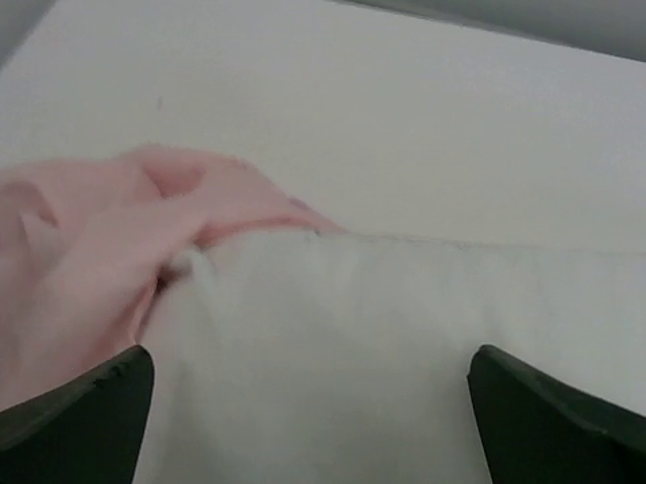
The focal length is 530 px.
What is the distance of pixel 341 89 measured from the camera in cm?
43.8

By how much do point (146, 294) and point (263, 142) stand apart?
0.245 metres

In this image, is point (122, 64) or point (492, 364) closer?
point (492, 364)

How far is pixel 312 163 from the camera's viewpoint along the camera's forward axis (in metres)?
0.412

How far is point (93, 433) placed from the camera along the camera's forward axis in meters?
0.105

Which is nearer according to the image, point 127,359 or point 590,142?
point 127,359

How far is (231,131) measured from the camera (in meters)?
0.450

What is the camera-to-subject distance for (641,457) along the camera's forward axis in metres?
0.070

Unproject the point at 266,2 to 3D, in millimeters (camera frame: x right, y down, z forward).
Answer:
(-54, -226, 513)

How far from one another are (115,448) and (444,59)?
38.8cm

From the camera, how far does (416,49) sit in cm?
43.6

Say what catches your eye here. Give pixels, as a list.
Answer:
- pink pillowcase (55, 260)
- white pillow (393, 355)

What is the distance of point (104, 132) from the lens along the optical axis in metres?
0.489

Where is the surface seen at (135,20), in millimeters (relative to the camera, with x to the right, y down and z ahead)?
(-191, -225, 550)

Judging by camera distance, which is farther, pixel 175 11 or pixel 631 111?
pixel 175 11

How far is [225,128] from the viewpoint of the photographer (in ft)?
1.483

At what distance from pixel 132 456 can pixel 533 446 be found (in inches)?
3.66

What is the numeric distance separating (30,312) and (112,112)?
13.24 inches
